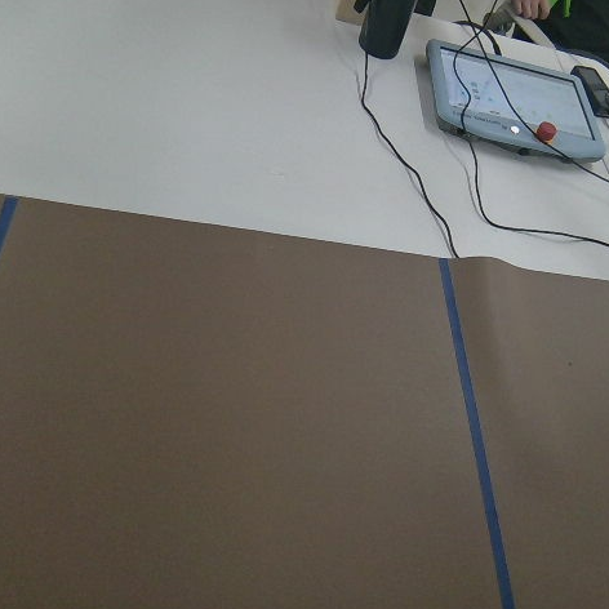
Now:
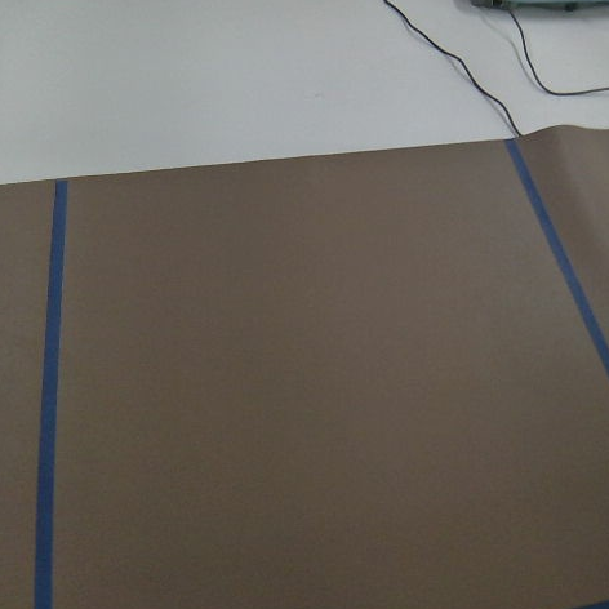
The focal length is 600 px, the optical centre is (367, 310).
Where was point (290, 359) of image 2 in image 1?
[192, 421]
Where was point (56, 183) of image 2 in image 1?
[5, 199]
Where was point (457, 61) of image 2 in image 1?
[414, 174]
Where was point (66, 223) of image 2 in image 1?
[4, 240]
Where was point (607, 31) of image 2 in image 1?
[549, 181]
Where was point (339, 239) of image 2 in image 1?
[268, 316]
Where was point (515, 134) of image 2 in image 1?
[452, 255]
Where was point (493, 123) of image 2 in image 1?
[434, 239]
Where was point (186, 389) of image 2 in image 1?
[81, 430]
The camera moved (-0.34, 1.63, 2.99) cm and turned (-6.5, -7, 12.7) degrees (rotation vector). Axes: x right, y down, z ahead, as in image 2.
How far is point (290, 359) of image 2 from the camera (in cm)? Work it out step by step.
Same point in image 1: (192, 421)
Lens distortion: small
With the camera's turn undone = (192, 421) rotated by (6.5, 7, -12.7) degrees = (291, 377)
Shift in y = 377 - 359 = 18 px
Pixels from centre = 377 - 310 = 67 px
Depth = (focal length * move down - pixels from centre * move ahead) / shift = (600 * 1.63 - 67 * 2.99) / 18 = (978 - 200.33) / 18 = 777.67 / 18 = 43.2 cm
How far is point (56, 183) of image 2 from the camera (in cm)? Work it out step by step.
Same point in image 1: (5, 199)
Lens distortion: small
With the camera's turn undone = (5, 199) rotated by (6.5, 7, -12.7) degrees = (71, 209)
Shift in y = 209 - 183 = 26 px
Pixels from centre = 209 - 310 = -101 px
Depth = (focal length * move down - pixels from centre * move ahead) / shift = (600 * 1.63 - (-101) * 2.99) / 26 = (978 - (-301.99)) / 26 = 1279.99 / 26 = 49.2 cm
